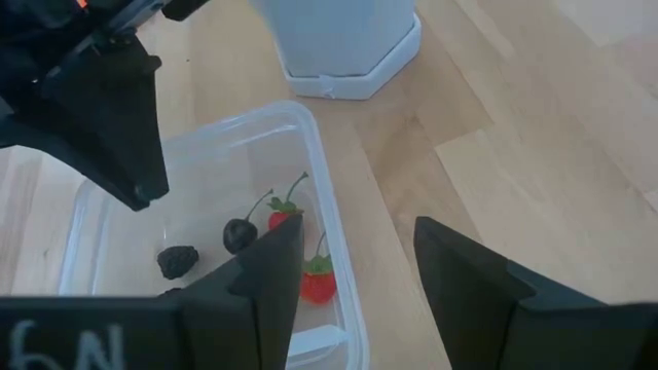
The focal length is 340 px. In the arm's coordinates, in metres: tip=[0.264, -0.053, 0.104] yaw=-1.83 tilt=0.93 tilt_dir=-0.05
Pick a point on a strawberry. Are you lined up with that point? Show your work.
Strawberry: at (319, 279)
Where the gripper would land, going straight down: (395, 308)
Gap right in the picture ≈ -0.042 m
Gap up in the picture ≈ 0.016 m
Picture right, in the arm's axes = (cos(yaw), sin(yaw)) = (cos(-1.83), sin(-1.83)) = (-0.256, -0.967)
Picture up, in the arm's axes = (-sin(yaw), cos(yaw)) = (0.967, -0.256)
Move = gap right · picture right + gap up · picture up = -0.042 · (-0.256, -0.967) + 0.016 · (0.967, -0.256) = (0.026, 0.037) m
Target = tip + move = (0.264, -0.053) + (0.026, 0.037) = (0.290, -0.016) m
Distance to move = √(0.026² + 0.037²) = 0.045 m
Lined up (within 0.02 m)? 0.045 ≥ 0.02, so no
